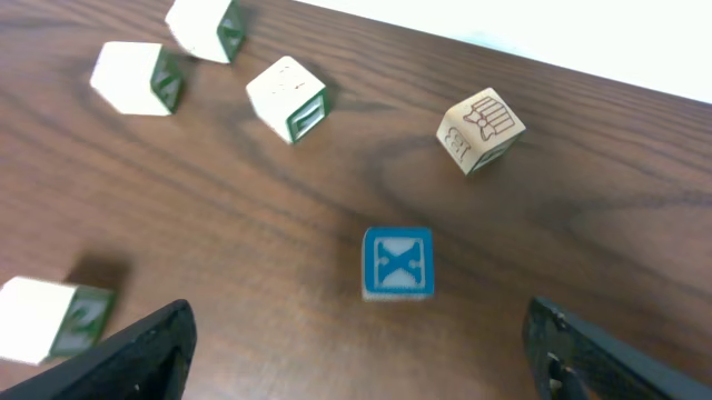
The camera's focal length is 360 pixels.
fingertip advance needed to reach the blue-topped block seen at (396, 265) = 6 cm.
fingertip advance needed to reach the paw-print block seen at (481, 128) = 11 cm.
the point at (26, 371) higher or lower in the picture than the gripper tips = Lower.
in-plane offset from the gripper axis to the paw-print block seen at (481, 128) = Right 7 cm; up 3 cm.
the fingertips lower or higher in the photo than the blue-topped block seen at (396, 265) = Lower.
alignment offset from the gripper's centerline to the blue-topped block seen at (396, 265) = Right 2 cm; down 2 cm.
